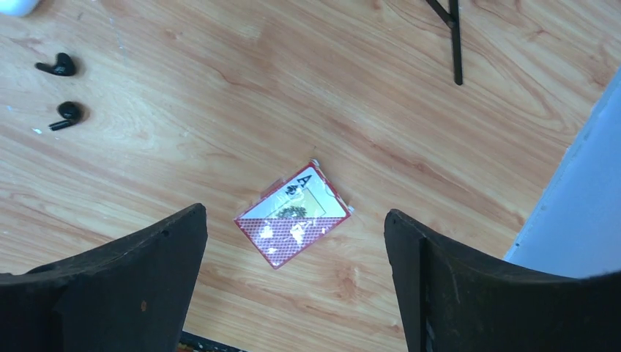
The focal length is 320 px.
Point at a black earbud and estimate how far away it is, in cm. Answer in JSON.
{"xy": [63, 69], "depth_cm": 25.4}
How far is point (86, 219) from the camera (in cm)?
28.7
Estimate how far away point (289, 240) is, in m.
0.297
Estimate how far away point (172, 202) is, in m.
0.295
